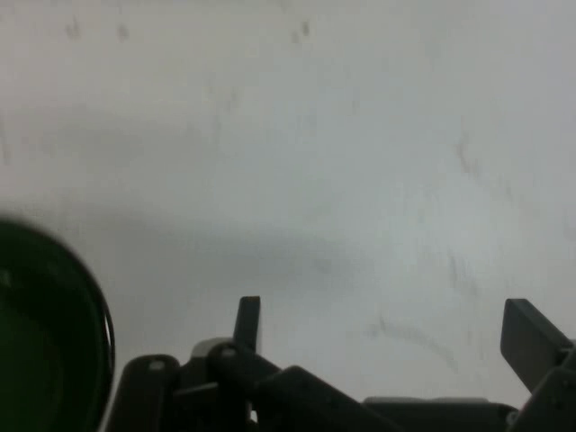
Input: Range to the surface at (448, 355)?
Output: 30.0 cm
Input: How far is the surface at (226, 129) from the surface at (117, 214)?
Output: 7.9 cm
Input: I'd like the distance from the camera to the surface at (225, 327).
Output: 28.4 cm
